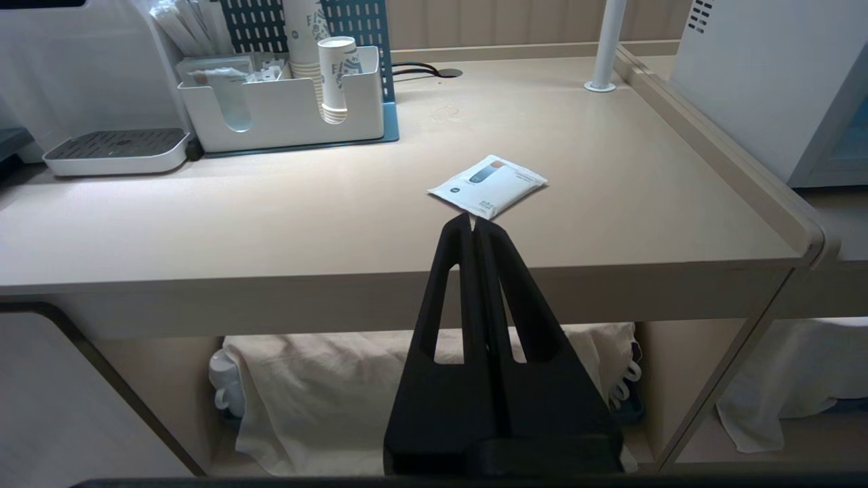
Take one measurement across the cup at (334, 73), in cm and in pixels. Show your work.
True size ≈ 5.6 cm
Edge pixels: (321, 75), (360, 71)
Apparent size = √((360 - 321)² + (75 - 71)²) = 39 px
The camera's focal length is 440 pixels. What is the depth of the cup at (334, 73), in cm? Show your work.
Distance = focal length × true size / apparent size = 440 × 5.6 / 39 = 63.2 cm
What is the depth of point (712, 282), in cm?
47.3
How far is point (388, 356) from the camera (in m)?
0.769
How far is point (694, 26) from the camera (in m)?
0.681
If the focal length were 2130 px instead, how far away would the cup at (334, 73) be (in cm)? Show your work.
Distance = focal length × true size / apparent size = 2130 × 5.6 / 39 = 305.8 cm
